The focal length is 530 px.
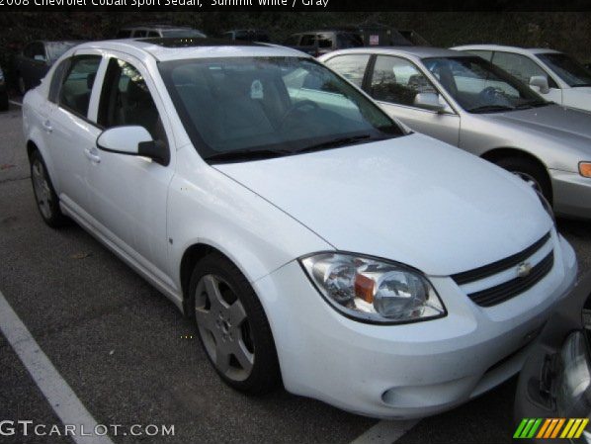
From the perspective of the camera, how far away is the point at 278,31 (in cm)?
2309

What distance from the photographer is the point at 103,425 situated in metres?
2.37

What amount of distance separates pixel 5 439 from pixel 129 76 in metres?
2.07

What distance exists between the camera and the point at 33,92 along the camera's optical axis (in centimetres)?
469

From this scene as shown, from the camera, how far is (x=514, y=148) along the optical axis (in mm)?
4567

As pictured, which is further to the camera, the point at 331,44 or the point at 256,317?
the point at 331,44

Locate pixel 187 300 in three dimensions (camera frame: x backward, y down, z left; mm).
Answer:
(-2787, 413, 572)

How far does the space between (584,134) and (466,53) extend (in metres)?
1.76

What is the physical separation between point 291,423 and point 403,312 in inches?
31.8

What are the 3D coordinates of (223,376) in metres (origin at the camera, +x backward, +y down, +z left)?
(-2.58, 0.76, 0.35)

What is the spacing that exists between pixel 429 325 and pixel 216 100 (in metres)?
1.74

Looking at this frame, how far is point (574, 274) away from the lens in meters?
2.59

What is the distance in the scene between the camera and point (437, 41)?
25.0 meters

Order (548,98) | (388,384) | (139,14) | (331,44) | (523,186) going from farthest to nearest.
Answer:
(139,14), (331,44), (548,98), (523,186), (388,384)

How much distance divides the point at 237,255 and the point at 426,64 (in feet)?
12.4

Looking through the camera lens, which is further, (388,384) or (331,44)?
(331,44)

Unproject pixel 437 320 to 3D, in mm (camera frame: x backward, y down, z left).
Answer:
(-1988, 374, -537)

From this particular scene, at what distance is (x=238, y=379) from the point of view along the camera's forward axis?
248cm

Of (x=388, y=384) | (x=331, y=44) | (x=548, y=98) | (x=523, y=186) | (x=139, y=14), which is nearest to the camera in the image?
(x=388, y=384)

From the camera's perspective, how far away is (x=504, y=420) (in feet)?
7.85

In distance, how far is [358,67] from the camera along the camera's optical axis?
19.2ft

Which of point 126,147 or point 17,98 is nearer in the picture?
point 126,147

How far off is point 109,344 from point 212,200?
1.14m
